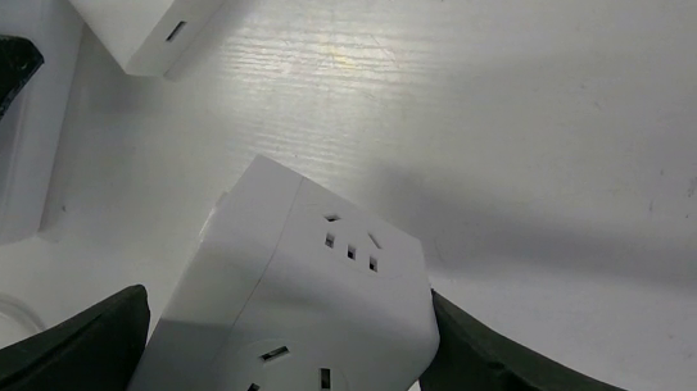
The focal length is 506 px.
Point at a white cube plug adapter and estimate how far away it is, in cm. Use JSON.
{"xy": [299, 329], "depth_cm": 11.5}
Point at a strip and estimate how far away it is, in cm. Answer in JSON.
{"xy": [27, 123], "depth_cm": 25.9}
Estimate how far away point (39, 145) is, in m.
0.273
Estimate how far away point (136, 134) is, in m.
0.263
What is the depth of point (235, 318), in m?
0.115
